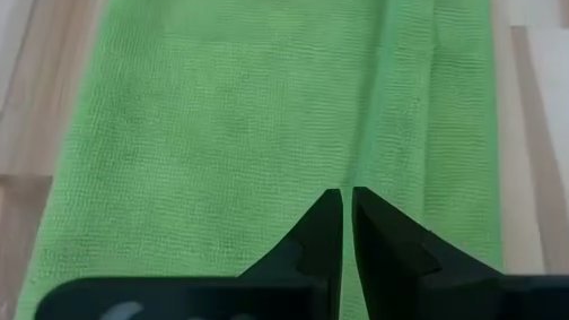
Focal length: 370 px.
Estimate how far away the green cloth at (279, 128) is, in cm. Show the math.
Actual size ≈ 20.1 cm
Edge pixels: (68, 136), (495, 121)
Size in pixels = √((495 - 68)² + (136 - 121)²) = 427 px
Depth = focal length × actual size / size in pixels = 370 × 20.1 / 427 = 17.4 cm
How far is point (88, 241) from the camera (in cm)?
15.3
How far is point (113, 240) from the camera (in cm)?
15.5
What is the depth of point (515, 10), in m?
0.20
